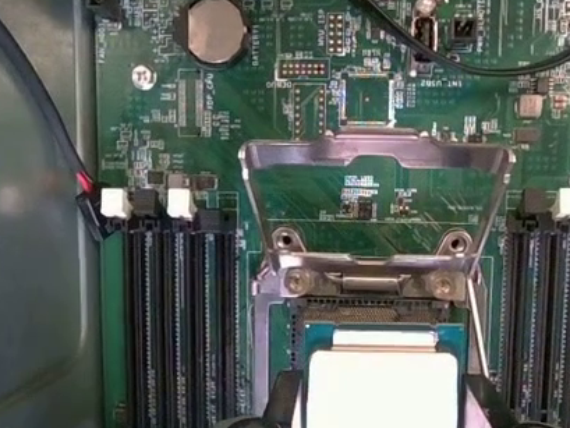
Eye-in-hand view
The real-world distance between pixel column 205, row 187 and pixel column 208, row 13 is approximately 5.5 centimeters.
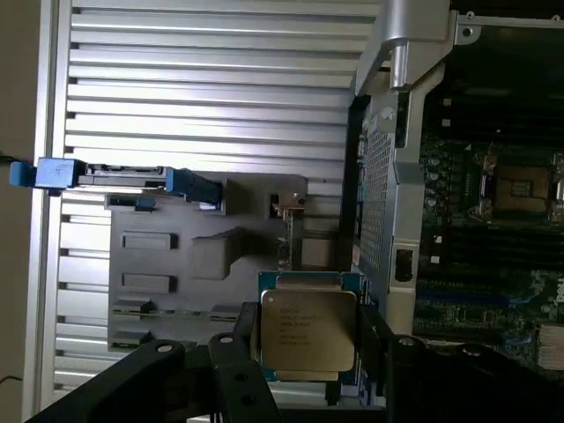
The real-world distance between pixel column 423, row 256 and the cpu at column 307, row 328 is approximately 25.8 centimeters.
